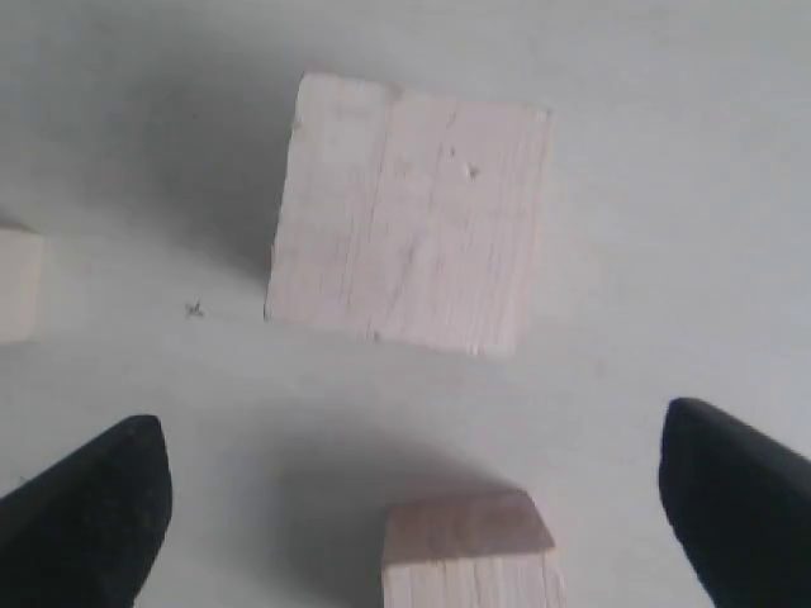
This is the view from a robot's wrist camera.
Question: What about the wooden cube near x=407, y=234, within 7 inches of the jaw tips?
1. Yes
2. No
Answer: 1.

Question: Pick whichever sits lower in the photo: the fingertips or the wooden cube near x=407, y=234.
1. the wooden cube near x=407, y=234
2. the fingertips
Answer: 2.

